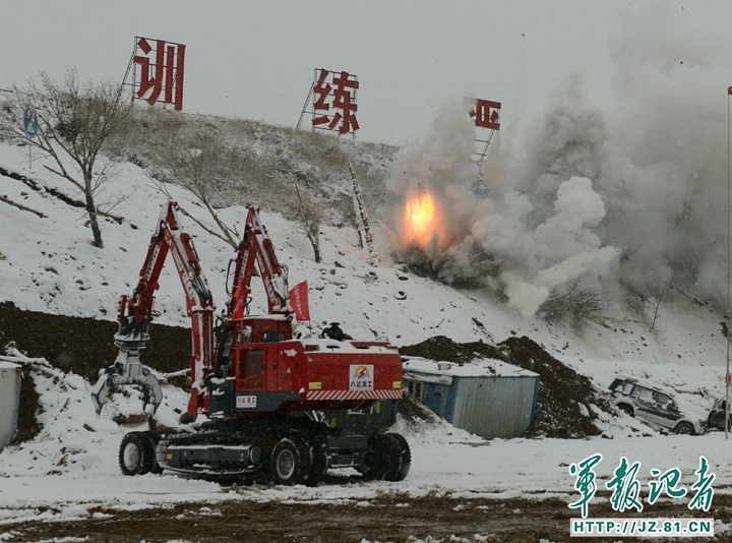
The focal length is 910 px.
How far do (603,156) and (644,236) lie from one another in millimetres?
6985

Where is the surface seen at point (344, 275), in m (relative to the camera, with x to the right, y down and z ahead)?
(-0.99, 0.16, 40.88)

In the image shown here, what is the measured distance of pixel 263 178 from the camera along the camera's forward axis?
174 ft

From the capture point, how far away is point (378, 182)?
191ft

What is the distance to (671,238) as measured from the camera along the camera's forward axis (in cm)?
5600

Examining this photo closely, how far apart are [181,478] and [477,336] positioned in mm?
24764

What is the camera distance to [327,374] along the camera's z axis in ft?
54.4

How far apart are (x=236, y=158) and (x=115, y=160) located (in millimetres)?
8557

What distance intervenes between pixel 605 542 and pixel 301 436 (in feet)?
26.5

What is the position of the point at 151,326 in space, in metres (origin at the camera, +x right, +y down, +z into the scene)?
(-6.51, 1.68, 27.55)

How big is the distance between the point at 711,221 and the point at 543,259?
48.0ft

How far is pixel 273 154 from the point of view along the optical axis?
56.8 m

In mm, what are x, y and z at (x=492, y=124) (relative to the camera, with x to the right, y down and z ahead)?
(7903, -9172, 56562)

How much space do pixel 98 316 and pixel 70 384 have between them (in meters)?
7.02

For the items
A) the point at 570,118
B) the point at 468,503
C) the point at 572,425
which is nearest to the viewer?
the point at 468,503

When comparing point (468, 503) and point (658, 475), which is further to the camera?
point (658, 475)

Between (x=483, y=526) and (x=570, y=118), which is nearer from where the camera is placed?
(x=483, y=526)

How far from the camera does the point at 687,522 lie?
1138cm

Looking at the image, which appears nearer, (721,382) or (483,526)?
(483,526)

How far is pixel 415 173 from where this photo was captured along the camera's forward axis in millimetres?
47531

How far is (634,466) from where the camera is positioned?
14.7 metres

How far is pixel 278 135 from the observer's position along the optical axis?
196ft

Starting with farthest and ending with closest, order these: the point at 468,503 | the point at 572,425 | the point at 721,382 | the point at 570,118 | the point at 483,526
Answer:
1. the point at 570,118
2. the point at 721,382
3. the point at 572,425
4. the point at 468,503
5. the point at 483,526
